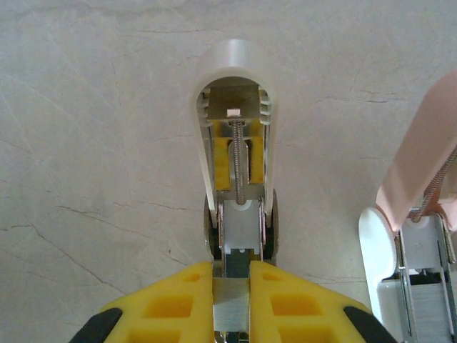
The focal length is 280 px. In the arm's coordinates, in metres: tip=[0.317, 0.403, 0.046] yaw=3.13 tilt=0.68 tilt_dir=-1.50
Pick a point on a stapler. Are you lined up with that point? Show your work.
Stapler: at (232, 78)
Where the gripper would land if it went straight down: (229, 278)
Gap right in the picture ≈ 0.003 m
Gap up in the picture ≈ 0.051 m
Picture right, in the arm's axes = (cos(yaw), sin(yaw)) = (cos(3.13), sin(3.13)) = (-1.000, 0.012)
Picture up, in the arm's axes = (-sin(yaw), cos(yaw)) = (-0.012, -1.000)
Move = gap right × picture right + gap up × picture up = 0.003 × (-1.000, 0.012) + 0.051 × (-0.012, -1.000) = (-0.004, -0.051) m
Goal = tip + move = (0.317, 0.403) + (-0.004, -0.051) = (0.313, 0.352) m
Length of the move = √((-0.004)² + (-0.051)²) = 0.051 m
Lined up (within 0.02 m)? 0.051 ≥ 0.02, so no
